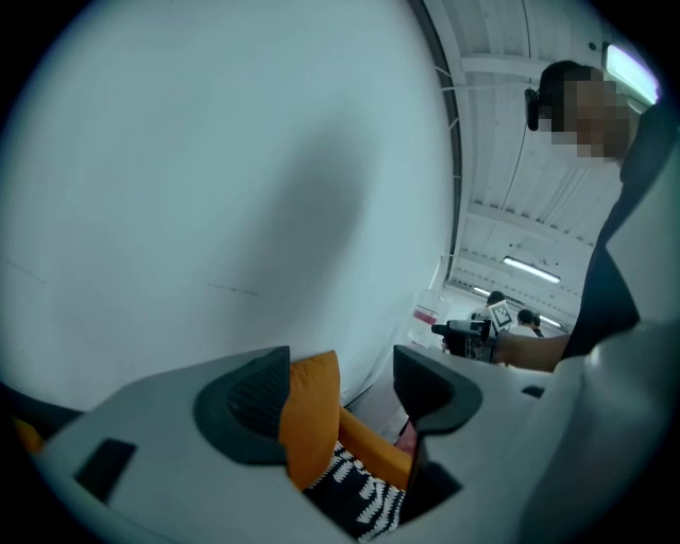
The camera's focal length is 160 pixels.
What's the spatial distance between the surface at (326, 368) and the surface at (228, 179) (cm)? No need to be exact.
~55 centimetres
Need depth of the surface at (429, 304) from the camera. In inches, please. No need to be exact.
Its depth is about 44 inches.
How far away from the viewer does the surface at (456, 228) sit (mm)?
2443 millimetres.
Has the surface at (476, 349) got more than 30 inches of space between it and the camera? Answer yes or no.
no
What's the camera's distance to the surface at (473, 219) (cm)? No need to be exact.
The surface at (473, 219) sits about 212 centimetres away.
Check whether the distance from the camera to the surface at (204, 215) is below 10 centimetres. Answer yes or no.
no
